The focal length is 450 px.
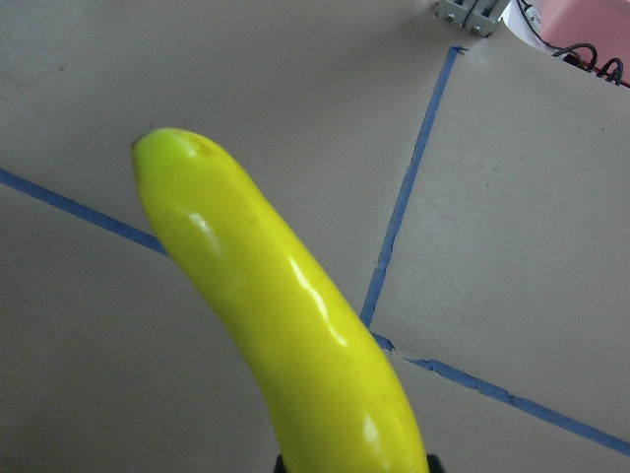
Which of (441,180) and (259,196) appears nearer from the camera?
(259,196)

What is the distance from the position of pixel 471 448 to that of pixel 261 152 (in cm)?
29.0

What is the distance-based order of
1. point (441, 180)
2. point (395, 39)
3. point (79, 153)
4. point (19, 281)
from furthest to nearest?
point (395, 39)
point (441, 180)
point (79, 153)
point (19, 281)

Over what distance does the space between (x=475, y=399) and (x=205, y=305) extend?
0.219 metres

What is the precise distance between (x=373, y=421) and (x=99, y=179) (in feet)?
1.055

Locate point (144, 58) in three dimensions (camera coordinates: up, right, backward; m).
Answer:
(0.162, -0.158, -0.418)

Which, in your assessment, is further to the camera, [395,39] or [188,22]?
[395,39]

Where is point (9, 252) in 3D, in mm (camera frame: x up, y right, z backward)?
(-13, -221, -327)

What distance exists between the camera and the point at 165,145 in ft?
0.489

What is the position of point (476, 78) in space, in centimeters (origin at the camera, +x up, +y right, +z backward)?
(16.9, 17.3, -49.1)

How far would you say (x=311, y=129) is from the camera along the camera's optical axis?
42.2cm

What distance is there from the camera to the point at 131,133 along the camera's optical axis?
0.385 metres

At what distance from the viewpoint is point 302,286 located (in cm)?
13.3

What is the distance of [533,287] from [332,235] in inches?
7.24

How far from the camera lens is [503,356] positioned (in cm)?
36.9

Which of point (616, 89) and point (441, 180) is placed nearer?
point (441, 180)

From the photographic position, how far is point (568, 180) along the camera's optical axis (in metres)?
0.458

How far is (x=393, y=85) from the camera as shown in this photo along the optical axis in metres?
0.464

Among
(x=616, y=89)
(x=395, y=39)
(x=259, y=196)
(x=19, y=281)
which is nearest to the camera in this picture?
(x=259, y=196)

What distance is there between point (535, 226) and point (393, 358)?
0.195m

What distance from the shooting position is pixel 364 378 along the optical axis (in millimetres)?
123

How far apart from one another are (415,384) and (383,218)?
0.459 feet

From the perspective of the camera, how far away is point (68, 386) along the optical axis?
0.300 metres
